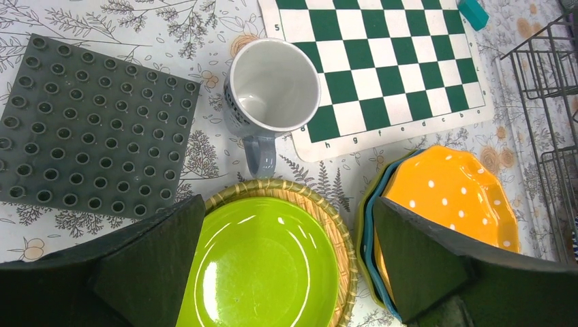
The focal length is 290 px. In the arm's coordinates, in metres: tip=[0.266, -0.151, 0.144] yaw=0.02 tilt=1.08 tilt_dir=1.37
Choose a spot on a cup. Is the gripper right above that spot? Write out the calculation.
Cup: at (271, 83)
Where the gripper would land: (239, 207)
Error right in the image ≈ 0.024 m
Error up in the image ≈ 0.112 m
Image right, in the arm's axes = (cos(yaw), sin(yaw)) = (cos(0.02), sin(0.02)) = (1.000, 0.020)
Image up, in the arm's axes = (-sin(yaw), cos(yaw)) = (-0.020, 1.000)
Move = error right × image right + error up × image up = 0.024 × (1.000, 0.020) + 0.112 × (-0.020, 1.000) = (0.022, 0.112) m
Goal = tip + move = (0.266, -0.151) + (0.022, 0.112) = (0.288, -0.039) m
Distance to move = √(0.022² + 0.112²) = 0.114 m
Lined up (within 0.02 m)? 0.114 ≥ 0.02, so no
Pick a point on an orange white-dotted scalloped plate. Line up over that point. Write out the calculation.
Orange white-dotted scalloped plate: at (442, 185)
Where the gripper would land: (239, 207)
Error right in the image ≈ 0.220 m
Error up in the image ≈ 0.026 m
Image right, in the arm's axes = (cos(yaw), sin(yaw)) = (cos(0.02), sin(0.02)) = (1.000, 0.020)
Image up, in the arm's axes = (-sin(yaw), cos(yaw)) = (-0.020, 1.000)
Move = error right × image right + error up × image up = 0.220 × (1.000, 0.020) + 0.026 × (-0.020, 1.000) = (0.219, 0.030) m
Goal = tip + move = (0.266, -0.151) + (0.219, 0.030) = (0.485, -0.121) m
Distance to move = √(0.219² + 0.030²) = 0.221 m
Lined up before moving (within 0.02 m)? 0.221 ≥ 0.02, so no
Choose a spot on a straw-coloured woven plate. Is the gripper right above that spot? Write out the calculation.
Straw-coloured woven plate: at (279, 189)
Where the gripper would land: (239, 207)
Error right in the image ≈ 0.038 m
Error up in the image ≈ 0.017 m
Image right, in the arm's axes = (cos(yaw), sin(yaw)) = (cos(0.02), sin(0.02)) = (1.000, 0.020)
Image up, in the arm's axes = (-sin(yaw), cos(yaw)) = (-0.020, 1.000)
Move = error right × image right + error up × image up = 0.038 × (1.000, 0.020) + 0.017 × (-0.020, 1.000) = (0.038, 0.018) m
Goal = tip + move = (0.266, -0.151) + (0.038, 0.018) = (0.304, -0.133) m
Distance to move = √(0.038² + 0.018²) = 0.042 m
Lined up (within 0.02 m)? 0.042 ≥ 0.02, so no
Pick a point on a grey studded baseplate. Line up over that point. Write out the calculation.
Grey studded baseplate: at (99, 112)
Where the gripper would land: (239, 207)
Error right in the image ≈ -0.111 m
Error up in the image ≈ 0.074 m
Image right, in the arm's axes = (cos(yaw), sin(yaw)) = (cos(0.02), sin(0.02)) = (1.000, 0.020)
Image up, in the arm's axes = (-sin(yaw), cos(yaw)) = (-0.020, 1.000)
Move = error right × image right + error up × image up = -0.111 × (1.000, 0.020) + 0.074 × (-0.020, 1.000) = (-0.112, 0.072) m
Goal = tip + move = (0.266, -0.151) + (-0.112, 0.072) = (0.154, -0.079) m
Distance to move = √((-0.112)² + 0.072²) = 0.133 m
Lined up before moving (within 0.02 m)? 0.133 ≥ 0.02, so no
